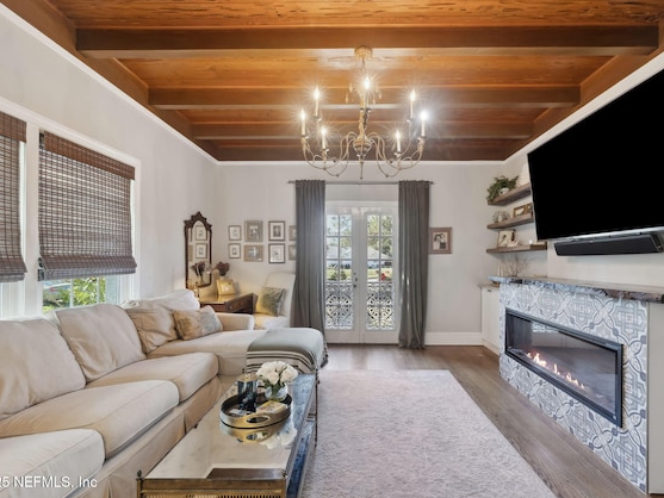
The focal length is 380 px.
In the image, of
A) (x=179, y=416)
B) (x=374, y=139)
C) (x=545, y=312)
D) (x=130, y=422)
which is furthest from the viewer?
(x=374, y=139)

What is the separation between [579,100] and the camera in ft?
11.3

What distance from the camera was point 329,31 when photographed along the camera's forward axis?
8.55ft

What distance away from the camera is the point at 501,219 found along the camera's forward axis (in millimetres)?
5238

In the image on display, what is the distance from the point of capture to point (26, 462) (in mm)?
1448

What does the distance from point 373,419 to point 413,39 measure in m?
2.78

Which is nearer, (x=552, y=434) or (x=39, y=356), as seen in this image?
(x=39, y=356)

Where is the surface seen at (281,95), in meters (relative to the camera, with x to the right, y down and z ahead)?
(-0.46, -1.43, 3.58)

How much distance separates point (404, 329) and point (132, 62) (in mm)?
4347

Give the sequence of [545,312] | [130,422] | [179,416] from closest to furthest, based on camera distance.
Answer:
[130,422] → [179,416] → [545,312]

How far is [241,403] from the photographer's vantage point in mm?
2037

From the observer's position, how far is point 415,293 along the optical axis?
5317 millimetres

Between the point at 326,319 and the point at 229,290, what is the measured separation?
146 cm

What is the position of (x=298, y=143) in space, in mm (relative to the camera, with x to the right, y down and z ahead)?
(-447, -1438, 5205)

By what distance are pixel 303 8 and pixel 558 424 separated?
11.3 ft

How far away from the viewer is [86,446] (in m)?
1.66

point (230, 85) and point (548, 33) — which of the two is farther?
point (230, 85)

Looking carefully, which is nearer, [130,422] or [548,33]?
[130,422]

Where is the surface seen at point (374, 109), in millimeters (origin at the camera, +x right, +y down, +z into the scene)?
(443, -1428, 3863)

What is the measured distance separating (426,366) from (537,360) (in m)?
1.37

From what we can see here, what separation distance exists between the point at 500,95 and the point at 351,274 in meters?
3.04

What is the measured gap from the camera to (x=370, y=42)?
2.58 metres

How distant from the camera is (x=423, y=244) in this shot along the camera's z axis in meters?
5.33
